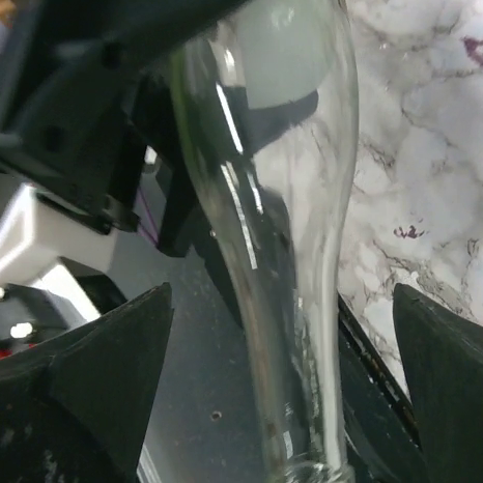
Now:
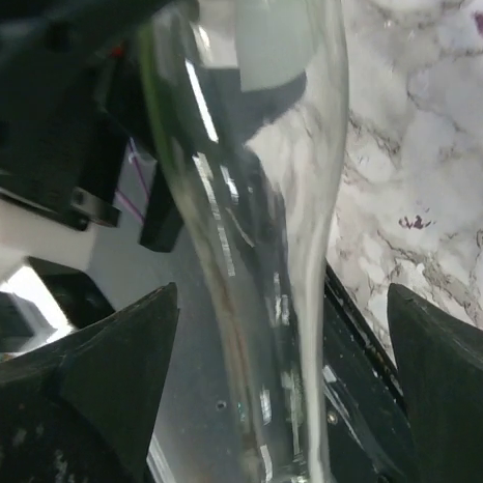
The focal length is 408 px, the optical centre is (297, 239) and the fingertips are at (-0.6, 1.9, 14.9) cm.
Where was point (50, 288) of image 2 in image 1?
[82, 286]
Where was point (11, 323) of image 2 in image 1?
[49, 317]
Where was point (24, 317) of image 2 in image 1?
[59, 312]
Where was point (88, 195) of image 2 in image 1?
[114, 201]
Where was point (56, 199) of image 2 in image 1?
[90, 202]
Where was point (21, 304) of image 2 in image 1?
[55, 300]
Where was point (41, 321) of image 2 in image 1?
[75, 316]
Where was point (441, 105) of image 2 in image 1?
[433, 121]
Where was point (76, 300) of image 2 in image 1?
[103, 298]
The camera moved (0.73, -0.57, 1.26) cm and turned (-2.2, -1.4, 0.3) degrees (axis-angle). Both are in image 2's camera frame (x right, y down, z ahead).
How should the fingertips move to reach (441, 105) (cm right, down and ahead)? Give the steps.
Match in image 1: (433, 121)
Lens distortion: small
Corrected for the turn = (433, 121) rotated by (2.2, 1.4, -0.3) degrees = (445, 102)
Disparity in x = 445 - 441 = 4 px, too small to triangulate
Depth by eye ~ 27.4 cm
Right of the camera = (x - centre x) * depth / focal length = (441 - 297) * 27.4 / 408 = 9.7 cm
Down from the camera = (y - centre y) * depth / focal length = (105 - 239) * 27.4 / 408 = -9.0 cm
From the fingertips = (right, down, depth) - fingertips = (9.7, -9.0, 27.4) - (-0.6, 1.9, 14.9) = (10.3, -10.9, 12.5) cm
Between the fingers? no
